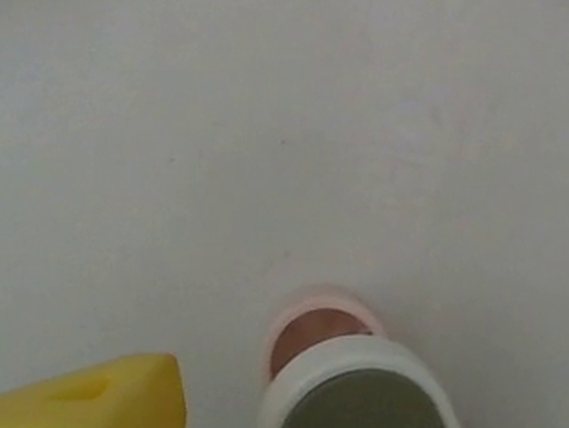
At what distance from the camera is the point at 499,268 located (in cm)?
14.0

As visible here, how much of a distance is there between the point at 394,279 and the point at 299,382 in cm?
4.4

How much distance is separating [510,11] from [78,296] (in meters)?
0.10

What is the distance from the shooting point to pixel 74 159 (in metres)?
0.14

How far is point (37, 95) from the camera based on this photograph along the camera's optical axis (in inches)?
5.39

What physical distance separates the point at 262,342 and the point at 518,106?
0.07 meters

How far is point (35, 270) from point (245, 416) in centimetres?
4.6

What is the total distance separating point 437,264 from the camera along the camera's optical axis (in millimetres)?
140

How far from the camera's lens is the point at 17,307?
13.9 cm

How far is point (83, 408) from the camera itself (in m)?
0.08

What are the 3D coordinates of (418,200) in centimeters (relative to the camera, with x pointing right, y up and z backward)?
(2.6, 0.3, -13.9)

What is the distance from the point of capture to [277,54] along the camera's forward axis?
0.450ft

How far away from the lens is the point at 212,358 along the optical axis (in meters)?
0.14

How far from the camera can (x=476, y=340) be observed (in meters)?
0.14

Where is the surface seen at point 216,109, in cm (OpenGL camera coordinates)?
(-1.3, 2.0, -13.7)

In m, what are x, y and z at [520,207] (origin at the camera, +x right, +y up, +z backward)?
(0.046, 0.001, -0.139)

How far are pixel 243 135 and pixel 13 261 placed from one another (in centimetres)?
4.6
